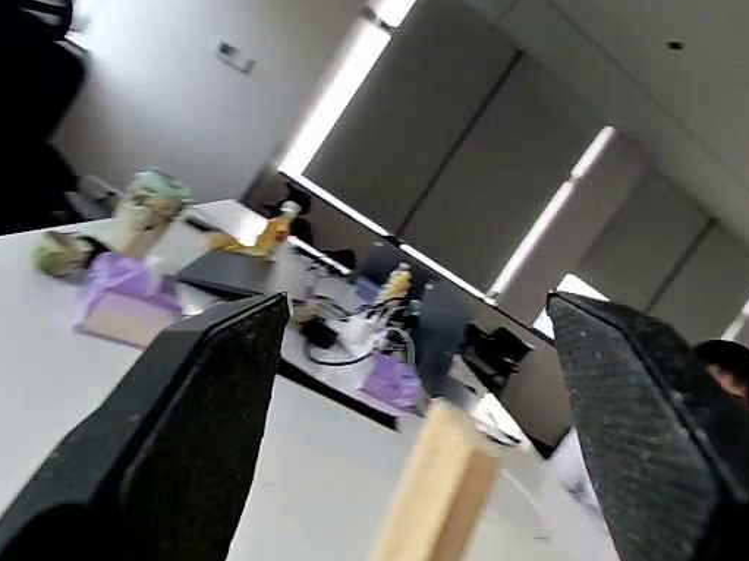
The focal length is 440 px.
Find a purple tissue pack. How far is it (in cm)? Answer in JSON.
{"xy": [131, 303], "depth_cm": 51.5}
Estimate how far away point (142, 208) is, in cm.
71.7
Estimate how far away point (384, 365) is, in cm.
87.3
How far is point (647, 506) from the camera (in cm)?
6.3
